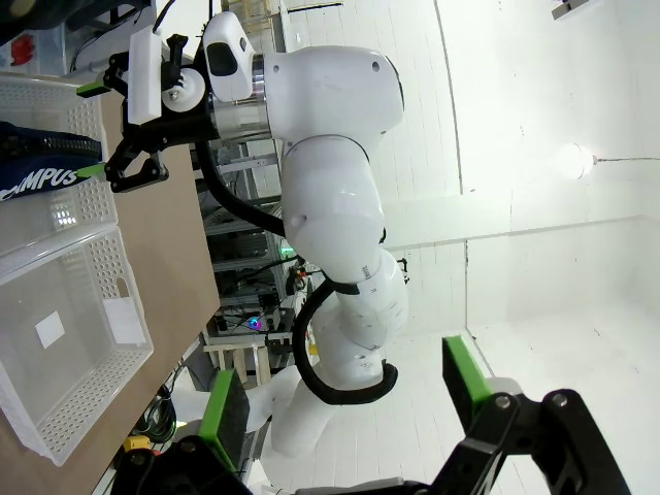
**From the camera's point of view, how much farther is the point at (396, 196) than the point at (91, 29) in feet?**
9.8 ft.

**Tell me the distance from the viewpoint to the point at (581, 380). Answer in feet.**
10.5 ft.

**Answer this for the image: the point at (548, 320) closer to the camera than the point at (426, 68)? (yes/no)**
No.

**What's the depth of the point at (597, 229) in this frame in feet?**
13.4 ft.

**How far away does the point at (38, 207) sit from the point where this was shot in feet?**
1.3 ft.

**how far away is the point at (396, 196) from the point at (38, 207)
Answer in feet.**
13.8 ft.

